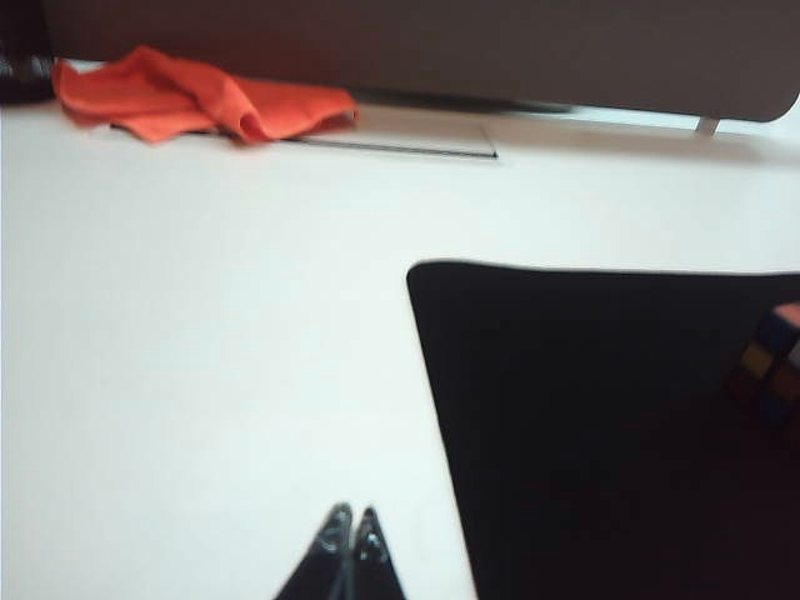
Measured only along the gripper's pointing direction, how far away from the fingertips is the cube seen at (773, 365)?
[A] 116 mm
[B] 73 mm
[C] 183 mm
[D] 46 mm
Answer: [C]
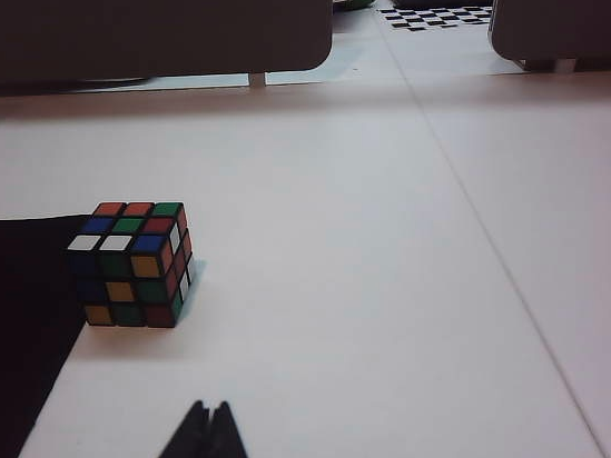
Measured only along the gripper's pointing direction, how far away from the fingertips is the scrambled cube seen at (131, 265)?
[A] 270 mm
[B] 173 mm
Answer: [B]
